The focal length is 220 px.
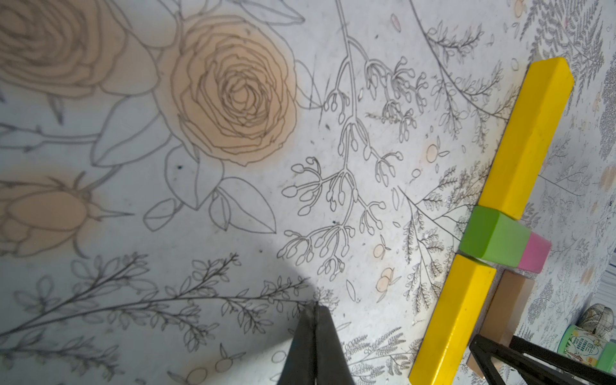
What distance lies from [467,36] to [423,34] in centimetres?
3.2

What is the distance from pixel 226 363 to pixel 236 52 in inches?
3.99

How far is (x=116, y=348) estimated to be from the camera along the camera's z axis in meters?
0.064

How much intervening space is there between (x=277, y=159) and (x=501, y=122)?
14.8cm

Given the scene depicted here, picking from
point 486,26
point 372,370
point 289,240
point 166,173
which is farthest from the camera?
point 372,370

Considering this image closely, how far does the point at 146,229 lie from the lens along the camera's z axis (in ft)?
0.201

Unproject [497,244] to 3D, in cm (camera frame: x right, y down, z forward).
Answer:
(11.8, 3.1, 13.6)

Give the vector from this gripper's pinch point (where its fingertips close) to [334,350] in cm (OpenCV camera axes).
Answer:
(0.8, -0.4, -2.8)

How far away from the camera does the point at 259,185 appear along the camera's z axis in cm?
7.4

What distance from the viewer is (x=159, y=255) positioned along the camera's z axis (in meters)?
0.064

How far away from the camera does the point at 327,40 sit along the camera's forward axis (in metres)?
0.074

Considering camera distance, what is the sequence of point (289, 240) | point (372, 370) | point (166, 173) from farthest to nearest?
point (372, 370)
point (289, 240)
point (166, 173)

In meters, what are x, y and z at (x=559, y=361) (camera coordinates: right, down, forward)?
(0.198, 0.126, 0.171)

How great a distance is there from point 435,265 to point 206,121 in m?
0.146

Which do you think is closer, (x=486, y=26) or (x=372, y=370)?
(x=486, y=26)

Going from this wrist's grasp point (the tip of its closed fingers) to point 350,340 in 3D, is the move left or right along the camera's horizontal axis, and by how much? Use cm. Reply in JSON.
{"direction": "right", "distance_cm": 2.1}

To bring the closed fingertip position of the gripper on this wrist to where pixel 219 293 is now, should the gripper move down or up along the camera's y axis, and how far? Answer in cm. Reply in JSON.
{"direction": "up", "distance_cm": 1.7}

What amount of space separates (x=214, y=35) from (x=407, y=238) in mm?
118

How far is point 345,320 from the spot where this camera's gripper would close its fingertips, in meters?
0.024

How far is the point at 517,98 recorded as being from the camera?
138 millimetres

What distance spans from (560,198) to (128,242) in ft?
1.109

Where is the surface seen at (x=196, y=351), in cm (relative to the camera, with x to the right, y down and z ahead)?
(-4.0, 5.2, 7.6)

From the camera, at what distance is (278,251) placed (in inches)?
3.26

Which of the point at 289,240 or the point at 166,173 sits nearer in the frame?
the point at 166,173

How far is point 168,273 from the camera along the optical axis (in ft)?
0.219

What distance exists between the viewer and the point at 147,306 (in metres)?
0.066

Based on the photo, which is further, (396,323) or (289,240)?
(396,323)
